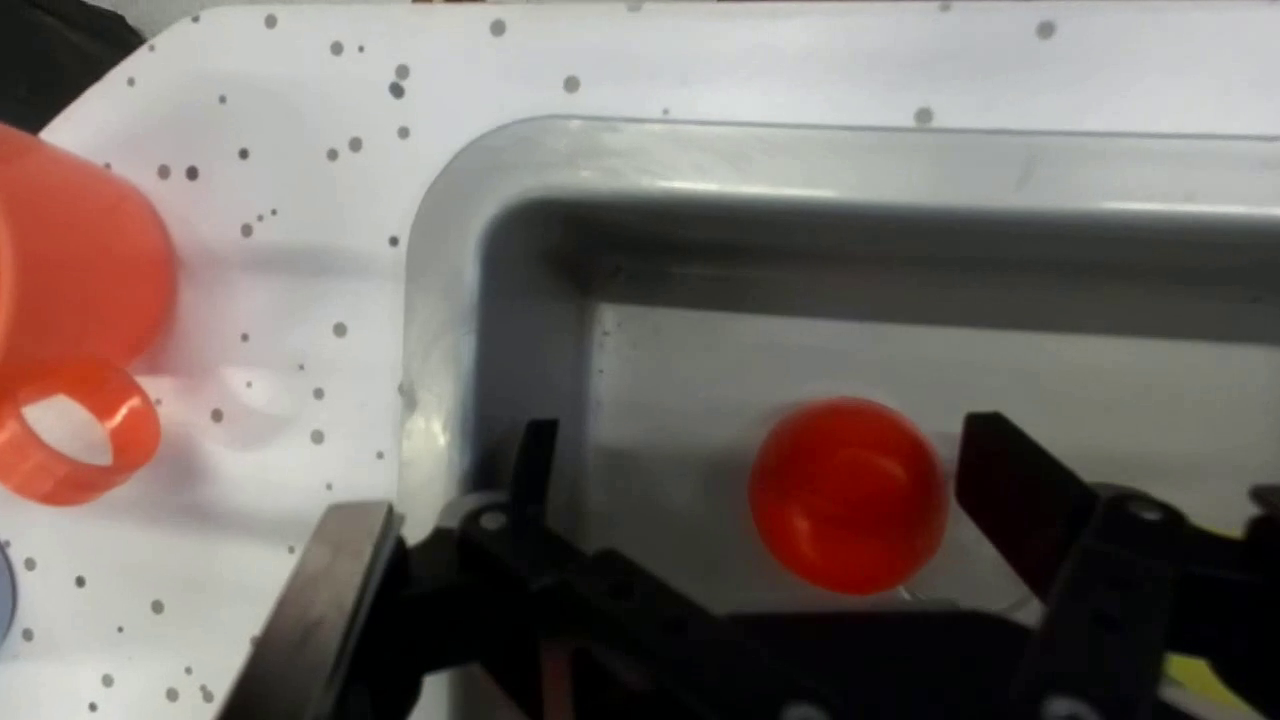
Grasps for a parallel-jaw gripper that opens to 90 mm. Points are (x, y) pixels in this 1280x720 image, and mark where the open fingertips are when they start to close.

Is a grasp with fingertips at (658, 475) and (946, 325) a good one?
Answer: No

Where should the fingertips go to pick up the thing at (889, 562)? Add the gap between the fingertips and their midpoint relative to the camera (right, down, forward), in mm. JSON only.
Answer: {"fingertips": [[716, 528], [961, 416]], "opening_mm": 64, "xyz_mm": [47, 28, 177]}

